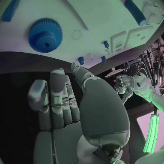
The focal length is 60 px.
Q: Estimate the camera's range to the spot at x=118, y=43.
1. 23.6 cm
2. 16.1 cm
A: 2.
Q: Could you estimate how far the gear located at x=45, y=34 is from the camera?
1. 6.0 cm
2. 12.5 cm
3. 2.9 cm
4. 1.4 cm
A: 1.
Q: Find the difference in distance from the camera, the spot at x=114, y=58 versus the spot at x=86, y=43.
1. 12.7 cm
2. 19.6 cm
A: 2.
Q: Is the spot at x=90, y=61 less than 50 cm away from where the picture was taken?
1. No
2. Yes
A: 2.
